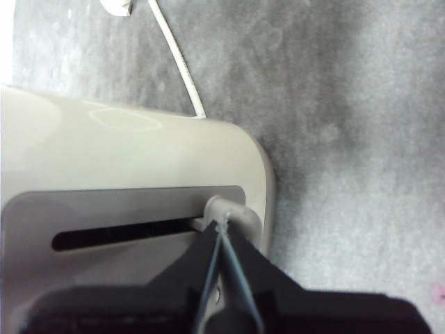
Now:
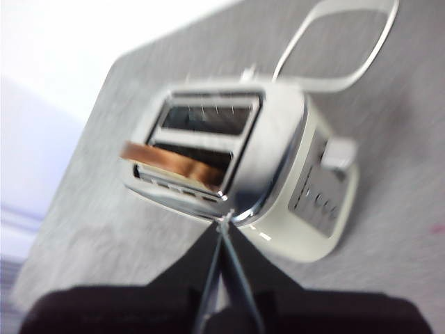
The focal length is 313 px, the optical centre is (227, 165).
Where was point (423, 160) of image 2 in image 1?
[398, 124]
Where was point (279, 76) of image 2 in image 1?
out of view
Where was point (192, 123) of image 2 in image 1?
out of view
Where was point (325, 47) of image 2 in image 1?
out of view
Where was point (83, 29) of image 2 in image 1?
out of view
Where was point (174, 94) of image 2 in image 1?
out of view
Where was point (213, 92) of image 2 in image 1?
out of view
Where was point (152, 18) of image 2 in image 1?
out of view
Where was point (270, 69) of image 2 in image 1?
out of view
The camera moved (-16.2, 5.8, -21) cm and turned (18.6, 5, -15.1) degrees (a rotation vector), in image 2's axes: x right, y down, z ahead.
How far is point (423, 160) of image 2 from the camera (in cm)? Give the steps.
Same point in image 1: (398, 124)
Lens distortion: small
Without the rotation = (398, 124) rotated by (-18.6, -5, 15.1) degrees = (360, 268)
Shift in y = 268 − 160 = 108 px
Pixels from centre = 268 − 165 = 103 px
Depth = (focal length × move down − pixels from centre × move ahead) / shift = (313 × 5.8 − 103 × (-21)) / 108 = (1815.4 − (-2163)) / 108 = 3978.4 / 108 = 36.8 cm
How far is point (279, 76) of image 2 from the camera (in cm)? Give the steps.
Same point in image 1: out of view, so can't triangulate
Estimated depth ≈ 57.3 cm
